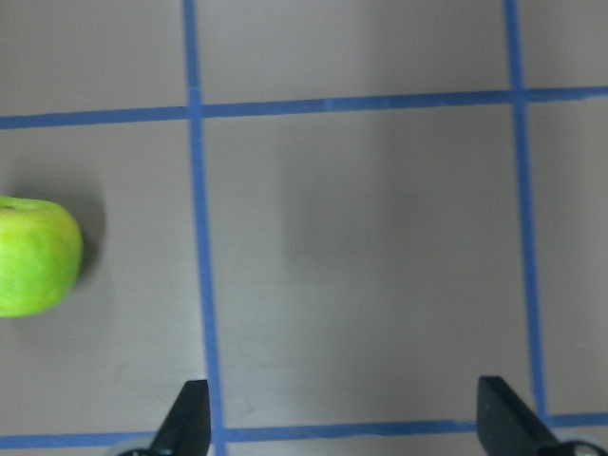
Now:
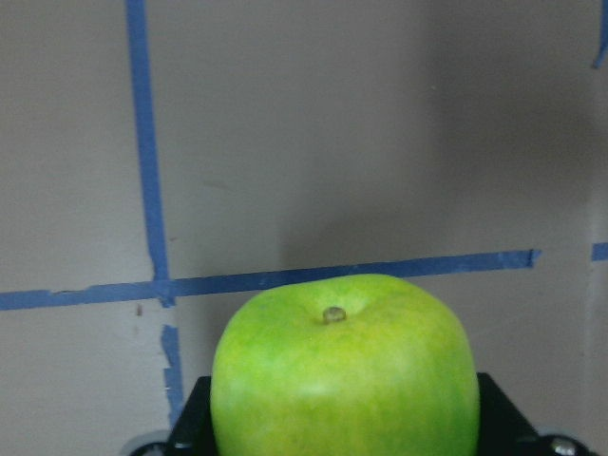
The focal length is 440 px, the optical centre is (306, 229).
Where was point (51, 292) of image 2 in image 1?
[447, 419]
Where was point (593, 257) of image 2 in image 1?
out of view
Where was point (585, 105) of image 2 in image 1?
out of view
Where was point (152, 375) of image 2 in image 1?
out of view
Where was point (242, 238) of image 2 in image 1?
[593, 383]
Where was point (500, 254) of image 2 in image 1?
out of view
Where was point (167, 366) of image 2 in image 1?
out of view
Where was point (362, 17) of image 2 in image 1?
out of view
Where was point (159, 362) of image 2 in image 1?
out of view
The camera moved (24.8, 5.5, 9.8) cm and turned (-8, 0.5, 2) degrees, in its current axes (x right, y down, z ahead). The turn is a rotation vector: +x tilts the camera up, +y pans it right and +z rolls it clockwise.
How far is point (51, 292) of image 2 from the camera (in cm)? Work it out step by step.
Same point in image 1: (447, 419)
Lens distortion: small
Without the rotation = (447, 419) rotated by (8, -0.5, -2) degrees = (441, 345)
Disparity in x = 441 − 51 = 390 px
Pixels from centre = 441 − 306 = 135 px
Depth = (focal length × move right − pixels from centre × move ahead) / disparity = (440 × 24.8 − 135 × 9.8) / 390 = (10912 − 1323) / 390 = 9589 / 390 = 24.6 cm
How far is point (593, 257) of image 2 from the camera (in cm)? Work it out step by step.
Same point in image 1: out of view, so can't triangulate
Depth by eye ≈ 24.2 cm
